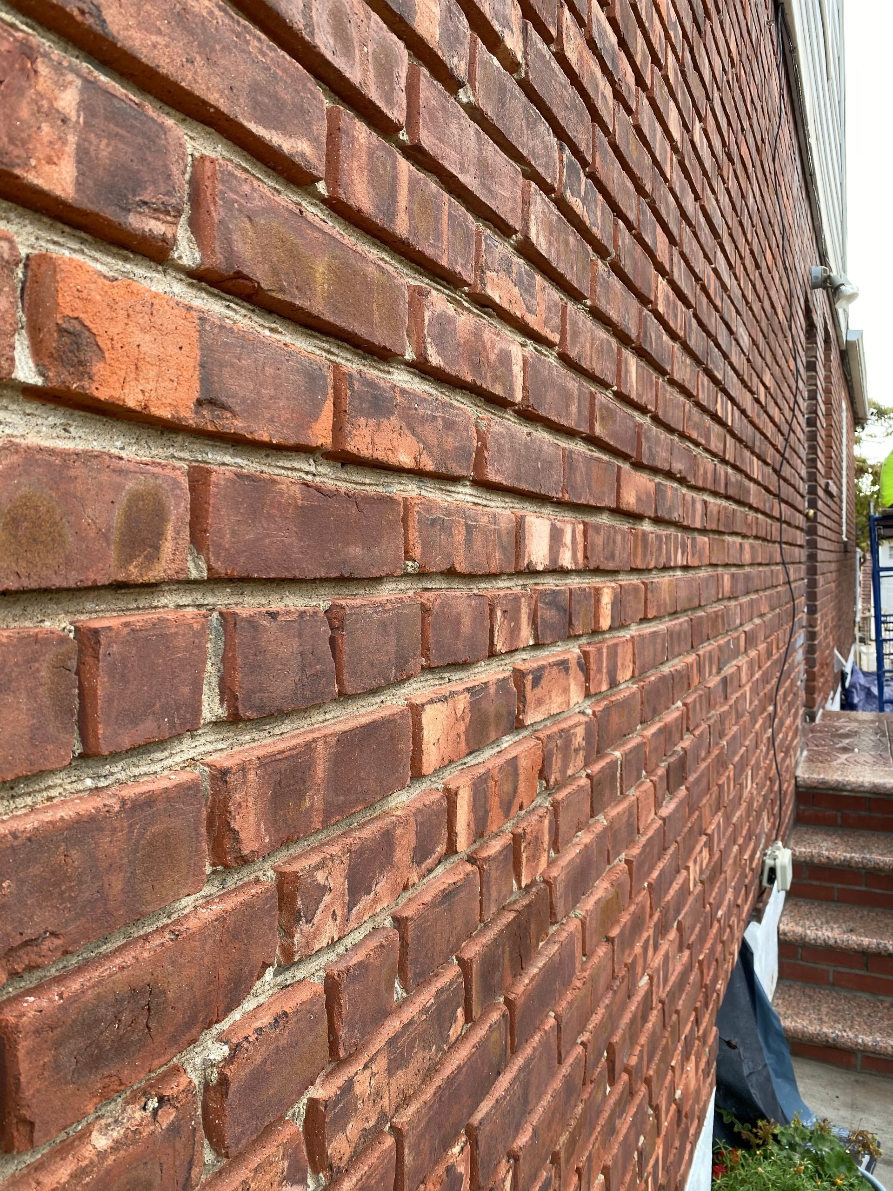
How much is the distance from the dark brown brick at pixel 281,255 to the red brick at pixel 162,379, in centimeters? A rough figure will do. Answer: 12 cm
